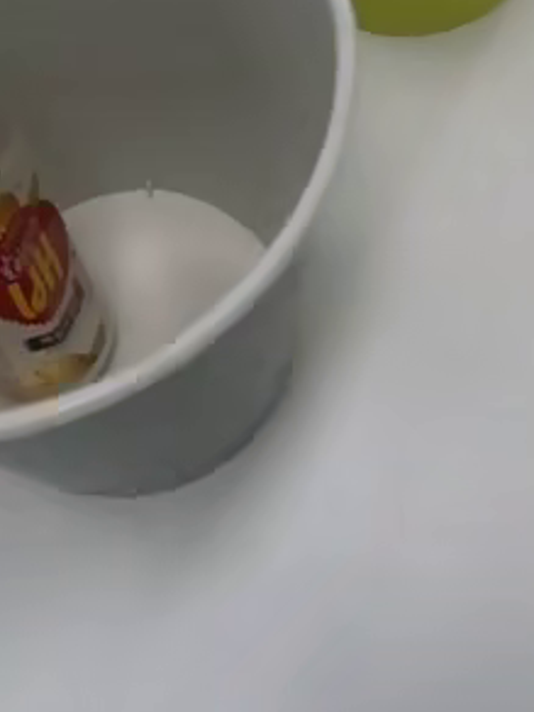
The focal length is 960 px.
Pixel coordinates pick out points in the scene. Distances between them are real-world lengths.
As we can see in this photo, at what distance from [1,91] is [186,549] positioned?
0.707 ft

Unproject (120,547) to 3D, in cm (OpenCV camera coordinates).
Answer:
(-6.4, 8.3, 44.2)

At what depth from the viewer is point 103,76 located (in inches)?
16.10

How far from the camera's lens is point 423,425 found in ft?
1.458

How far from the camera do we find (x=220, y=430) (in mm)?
366

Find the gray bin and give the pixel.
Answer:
(210, 398)

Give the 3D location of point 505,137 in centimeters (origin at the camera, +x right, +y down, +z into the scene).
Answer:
(12.5, -11.4, 48.5)

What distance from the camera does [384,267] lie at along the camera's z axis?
18.48 inches

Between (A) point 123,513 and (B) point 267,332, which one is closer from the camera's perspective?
(B) point 267,332

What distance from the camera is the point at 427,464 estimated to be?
439 millimetres

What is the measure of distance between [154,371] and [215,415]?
0.108 m

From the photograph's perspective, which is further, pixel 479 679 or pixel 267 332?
pixel 479 679

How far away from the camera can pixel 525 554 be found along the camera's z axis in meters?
0.423

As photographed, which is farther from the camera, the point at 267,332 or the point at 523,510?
the point at 523,510

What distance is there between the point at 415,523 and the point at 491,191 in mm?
170

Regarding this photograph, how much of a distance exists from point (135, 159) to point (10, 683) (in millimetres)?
238

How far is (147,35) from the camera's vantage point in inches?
14.94

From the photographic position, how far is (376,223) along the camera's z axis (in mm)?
477
